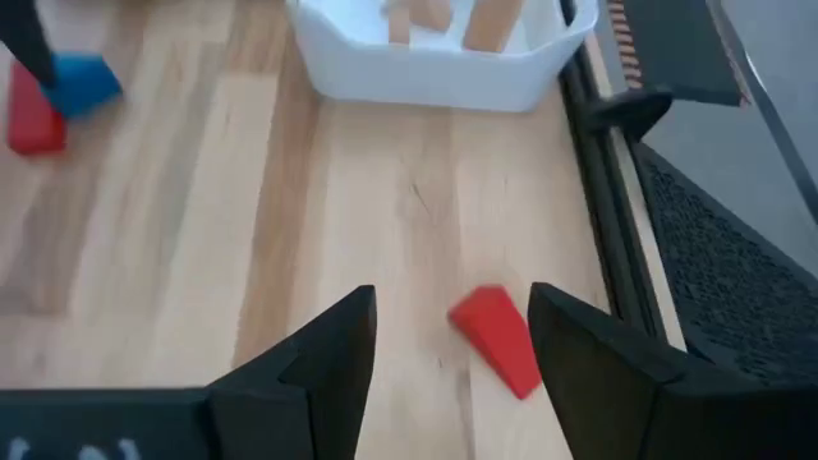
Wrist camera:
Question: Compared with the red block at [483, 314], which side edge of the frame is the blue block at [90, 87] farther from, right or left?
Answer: right

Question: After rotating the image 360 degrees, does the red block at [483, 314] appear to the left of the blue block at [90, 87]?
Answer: no

